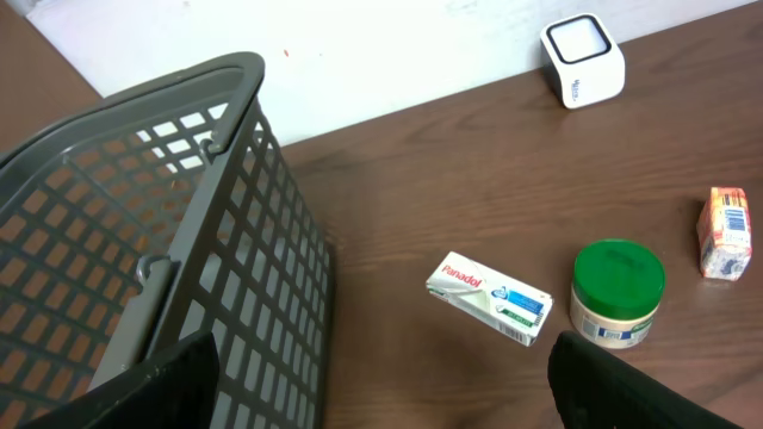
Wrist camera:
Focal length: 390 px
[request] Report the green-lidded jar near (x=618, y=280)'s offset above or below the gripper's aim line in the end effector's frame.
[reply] 11.0 centimetres down
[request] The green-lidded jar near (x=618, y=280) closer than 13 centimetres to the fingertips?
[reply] no
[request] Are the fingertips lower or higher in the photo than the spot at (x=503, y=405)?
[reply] higher
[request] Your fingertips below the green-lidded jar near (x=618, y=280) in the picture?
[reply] yes
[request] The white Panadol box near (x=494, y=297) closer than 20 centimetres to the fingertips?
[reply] no
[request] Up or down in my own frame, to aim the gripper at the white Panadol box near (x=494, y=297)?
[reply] down
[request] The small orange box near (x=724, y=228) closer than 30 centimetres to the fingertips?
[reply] no
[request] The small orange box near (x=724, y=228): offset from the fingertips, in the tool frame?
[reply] 30.3 centimetres right, 8.9 centimetres down, 23.1 centimetres forward
